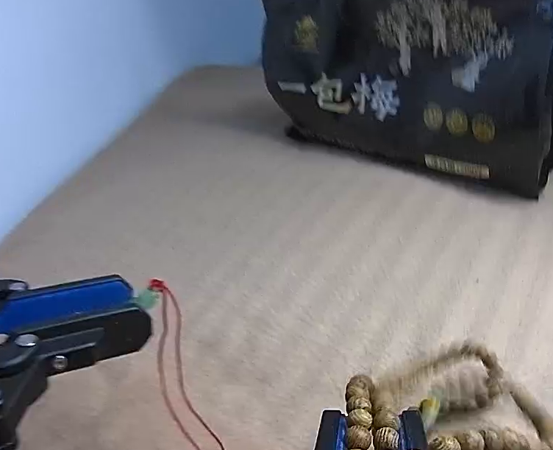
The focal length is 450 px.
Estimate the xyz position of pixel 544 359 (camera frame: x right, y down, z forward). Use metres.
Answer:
(0.121, 0.058, 0.173)

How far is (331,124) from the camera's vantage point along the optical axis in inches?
13.87

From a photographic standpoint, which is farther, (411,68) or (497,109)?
(411,68)

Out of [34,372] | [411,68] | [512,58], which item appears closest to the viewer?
[34,372]

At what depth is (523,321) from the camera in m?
0.19

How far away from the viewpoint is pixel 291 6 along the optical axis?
0.33m

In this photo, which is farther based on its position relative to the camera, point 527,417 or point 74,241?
point 74,241

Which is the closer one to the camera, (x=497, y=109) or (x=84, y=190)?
(x=497, y=109)

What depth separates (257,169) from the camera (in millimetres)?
374

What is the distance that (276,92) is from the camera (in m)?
0.38

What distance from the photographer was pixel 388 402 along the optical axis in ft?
0.40

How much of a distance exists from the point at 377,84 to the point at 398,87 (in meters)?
0.02

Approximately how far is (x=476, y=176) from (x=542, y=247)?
72 millimetres

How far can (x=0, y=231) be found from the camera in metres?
0.45

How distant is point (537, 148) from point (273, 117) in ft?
0.88

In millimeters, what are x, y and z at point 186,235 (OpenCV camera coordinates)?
(-66, 6, 328)

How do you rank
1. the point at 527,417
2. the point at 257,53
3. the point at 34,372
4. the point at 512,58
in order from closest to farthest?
1. the point at 34,372
2. the point at 527,417
3. the point at 512,58
4. the point at 257,53

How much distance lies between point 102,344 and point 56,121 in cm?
42.8

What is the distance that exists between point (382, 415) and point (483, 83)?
0.22 meters

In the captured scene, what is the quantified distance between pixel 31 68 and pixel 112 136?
0.14 meters

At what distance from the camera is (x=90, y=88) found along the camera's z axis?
0.51 m

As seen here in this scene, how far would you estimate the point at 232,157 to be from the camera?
403 millimetres

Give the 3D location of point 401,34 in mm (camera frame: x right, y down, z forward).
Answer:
(76, -130, 276)
